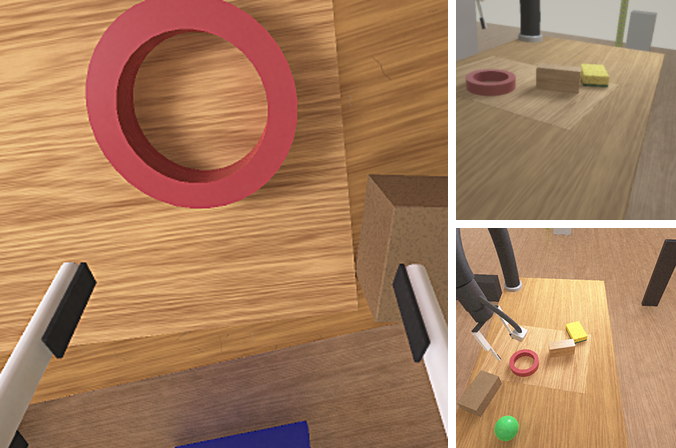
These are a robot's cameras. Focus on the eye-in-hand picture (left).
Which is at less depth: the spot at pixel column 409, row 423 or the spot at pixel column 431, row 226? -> spot at pixel column 431, row 226
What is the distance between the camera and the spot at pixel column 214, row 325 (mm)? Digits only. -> 271
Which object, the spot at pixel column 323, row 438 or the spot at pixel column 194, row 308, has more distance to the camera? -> spot at pixel column 323, row 438
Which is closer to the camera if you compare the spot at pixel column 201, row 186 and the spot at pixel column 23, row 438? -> spot at pixel column 201, row 186
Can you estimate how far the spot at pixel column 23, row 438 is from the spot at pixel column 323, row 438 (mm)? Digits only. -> 1216
